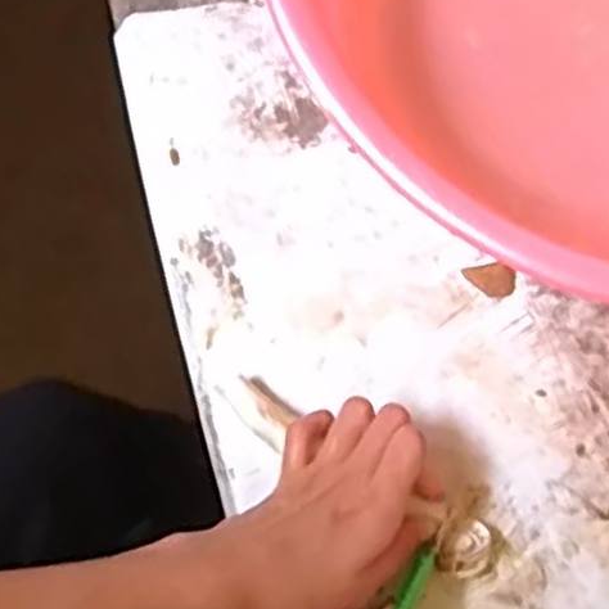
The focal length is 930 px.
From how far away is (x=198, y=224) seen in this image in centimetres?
53.5

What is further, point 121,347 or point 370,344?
point 121,347

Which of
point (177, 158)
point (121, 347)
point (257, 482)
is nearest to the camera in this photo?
point (257, 482)

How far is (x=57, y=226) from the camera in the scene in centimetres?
121.2

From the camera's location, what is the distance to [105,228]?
120.5 centimetres

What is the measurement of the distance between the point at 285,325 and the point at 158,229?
0.304 ft

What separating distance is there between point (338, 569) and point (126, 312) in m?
0.781

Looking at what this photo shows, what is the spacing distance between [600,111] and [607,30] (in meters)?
0.061

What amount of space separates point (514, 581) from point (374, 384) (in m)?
0.122

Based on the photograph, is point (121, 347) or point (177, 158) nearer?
point (177, 158)

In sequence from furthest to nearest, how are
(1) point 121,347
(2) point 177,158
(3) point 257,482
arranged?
1. (1) point 121,347
2. (2) point 177,158
3. (3) point 257,482

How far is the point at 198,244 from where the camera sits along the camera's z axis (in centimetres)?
53.3

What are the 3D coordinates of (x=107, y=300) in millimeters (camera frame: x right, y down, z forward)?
(-238, -8, 1166)

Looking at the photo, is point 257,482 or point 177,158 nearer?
point 257,482

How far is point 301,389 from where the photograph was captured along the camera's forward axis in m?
0.508

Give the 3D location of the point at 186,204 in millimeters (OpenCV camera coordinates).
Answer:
(-66, -58, 537)

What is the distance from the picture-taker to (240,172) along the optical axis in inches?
21.54

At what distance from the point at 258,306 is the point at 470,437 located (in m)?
0.136

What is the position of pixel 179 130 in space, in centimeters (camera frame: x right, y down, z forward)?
(-7.3, -10.3, 55.2)

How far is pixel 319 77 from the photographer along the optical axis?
1.440 feet

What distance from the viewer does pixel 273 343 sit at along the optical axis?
20.26 inches

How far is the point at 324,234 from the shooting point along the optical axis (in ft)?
1.753

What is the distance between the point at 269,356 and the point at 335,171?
11.8 cm
